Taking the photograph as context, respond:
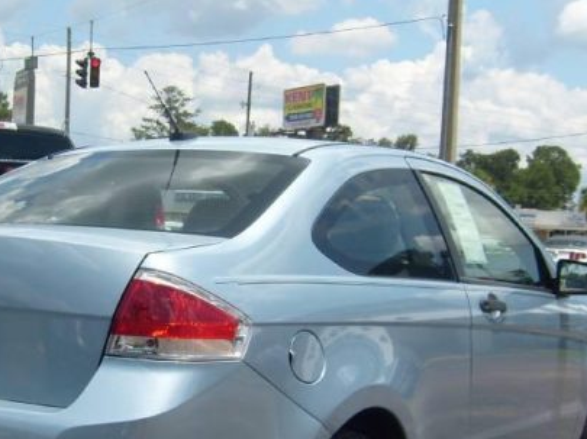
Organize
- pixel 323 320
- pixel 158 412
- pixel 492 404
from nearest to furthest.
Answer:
pixel 158 412 → pixel 323 320 → pixel 492 404

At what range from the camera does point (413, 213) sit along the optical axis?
4.47 meters

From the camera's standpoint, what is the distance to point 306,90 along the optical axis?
2823 inches

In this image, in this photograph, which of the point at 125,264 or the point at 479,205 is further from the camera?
the point at 479,205

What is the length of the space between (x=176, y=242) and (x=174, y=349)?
446 mm

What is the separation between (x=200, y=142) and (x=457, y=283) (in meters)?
1.16

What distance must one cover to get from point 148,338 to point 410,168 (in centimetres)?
184

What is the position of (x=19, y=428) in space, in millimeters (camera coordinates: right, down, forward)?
(-771, 587, 3053)

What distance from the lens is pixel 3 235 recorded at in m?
3.39

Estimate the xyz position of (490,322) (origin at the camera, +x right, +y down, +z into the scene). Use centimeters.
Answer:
(80, 42, 460)

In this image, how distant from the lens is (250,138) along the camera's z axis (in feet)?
14.9

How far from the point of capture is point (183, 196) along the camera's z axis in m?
3.91

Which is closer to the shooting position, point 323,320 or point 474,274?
point 323,320

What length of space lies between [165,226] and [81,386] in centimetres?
80

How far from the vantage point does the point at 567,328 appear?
212 inches

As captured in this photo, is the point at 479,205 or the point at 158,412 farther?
the point at 479,205

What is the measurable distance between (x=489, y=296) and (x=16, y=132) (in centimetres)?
905

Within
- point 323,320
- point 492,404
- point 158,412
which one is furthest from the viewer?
point 492,404

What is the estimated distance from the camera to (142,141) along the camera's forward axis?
4.51 m

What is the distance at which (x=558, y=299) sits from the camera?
541 centimetres

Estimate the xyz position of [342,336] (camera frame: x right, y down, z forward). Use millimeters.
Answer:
(159, 379, 3600)

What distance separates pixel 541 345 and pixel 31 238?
263 centimetres

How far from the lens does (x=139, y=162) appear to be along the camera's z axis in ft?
14.0
